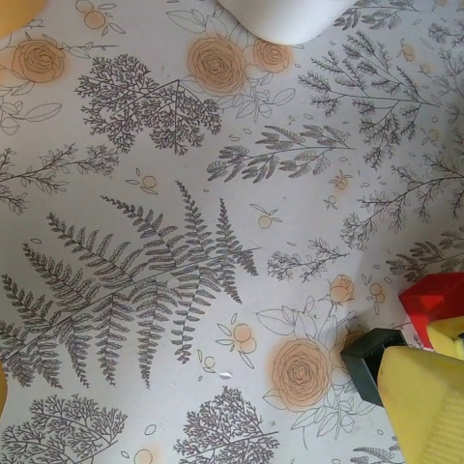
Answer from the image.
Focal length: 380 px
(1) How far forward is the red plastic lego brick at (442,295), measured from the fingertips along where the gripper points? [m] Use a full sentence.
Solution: Along the gripper's pointing direction, the red plastic lego brick at (442,295) lies ahead of the fingertips by 0.116 meters.
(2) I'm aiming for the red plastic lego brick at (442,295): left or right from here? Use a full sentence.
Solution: To center on the red plastic lego brick at (442,295), the arm must translate right.
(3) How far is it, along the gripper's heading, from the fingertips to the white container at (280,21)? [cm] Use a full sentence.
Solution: The axial distance from the jaws to the white container at (280,21) is 18.5 centimeters.
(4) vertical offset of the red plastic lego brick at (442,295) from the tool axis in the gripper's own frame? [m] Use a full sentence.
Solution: The gripper's vertical error to the red plastic lego brick at (442,295), expressed in its own frame, is 0.060 meters down.
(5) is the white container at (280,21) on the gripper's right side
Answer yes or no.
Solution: yes
